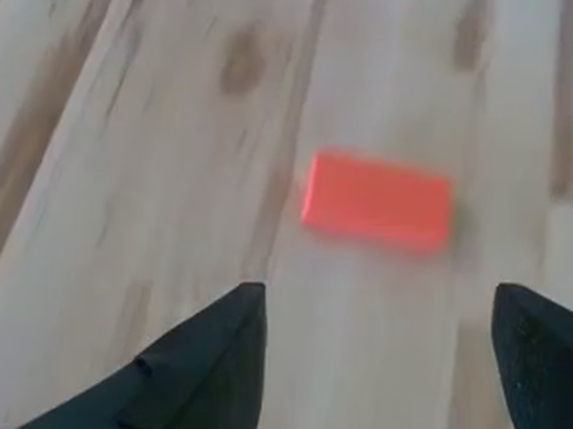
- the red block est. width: 4 centimetres
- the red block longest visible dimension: 6 centimetres
